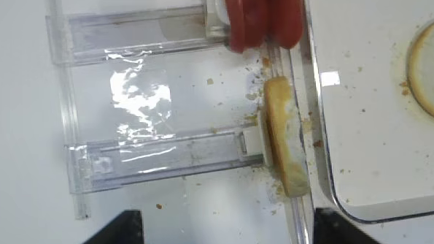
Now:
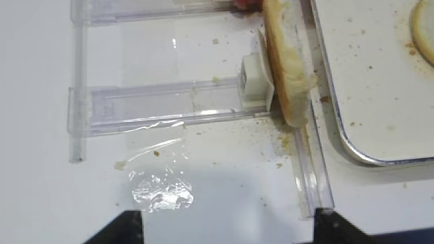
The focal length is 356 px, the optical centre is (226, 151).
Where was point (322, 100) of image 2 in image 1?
[314, 145]
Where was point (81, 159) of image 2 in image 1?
[87, 216]
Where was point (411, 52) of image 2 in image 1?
[403, 93]
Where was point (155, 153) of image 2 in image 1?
[158, 206]
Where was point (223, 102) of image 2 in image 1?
[221, 152]
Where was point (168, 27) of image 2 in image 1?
[160, 65]
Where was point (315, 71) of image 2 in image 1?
[310, 113]
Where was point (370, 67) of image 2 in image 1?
[363, 110]
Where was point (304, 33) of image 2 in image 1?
[300, 70]
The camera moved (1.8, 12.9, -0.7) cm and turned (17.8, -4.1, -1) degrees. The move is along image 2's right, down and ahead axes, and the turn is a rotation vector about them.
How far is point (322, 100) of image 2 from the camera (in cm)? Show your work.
Same point in image 1: (314, 145)
Lens distortion: small
With the camera's turn undone = (314, 145) rotated by (-17.8, 4.1, 1) degrees = (346, 262)
Parallax in y = 262 - 100 = 162 px
Pixels from centre = 262 - 151 = 111 px
Depth = (focal length × move down - pixels from centre × move ahead) / parallax = (356 × 12.9 - 111 × (-0.7)) / 162 = (4592.4 - (-77.7)) / 162 = 4670.1 / 162 = 28.8 cm
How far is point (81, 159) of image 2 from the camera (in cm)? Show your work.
Same point in image 1: (87, 216)
Lens distortion: small
With the camera's turn undone = (87, 216) rotated by (-17.8, 4.1, 1) degrees = (100, 335)
Parallax in y = 335 - 159 = 176 px
Pixels from centre = 335 - 151 = 184 px
Depth = (focal length × move down - pixels from centre × move ahead) / parallax = (356 × 12.9 - 184 × (-0.7)) / 176 = (4592.4 - (-128.8)) / 176 = 4721.2 / 176 = 26.8 cm
